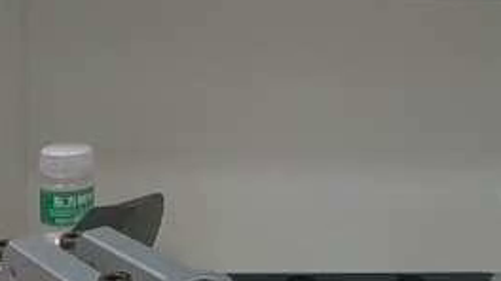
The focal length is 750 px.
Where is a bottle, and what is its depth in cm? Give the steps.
Location: (67, 164)
Endpoints: (38, 188), (92, 188)
Apparent span = 92 - 38 = 54 px
True span ≈ 3.9 cm
Distance from the camera = focal length · true span / apparent span = 750 · 3.9 / 54 = 54.2 cm
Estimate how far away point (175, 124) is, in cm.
77.6
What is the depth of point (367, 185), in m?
0.789
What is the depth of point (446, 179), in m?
0.792
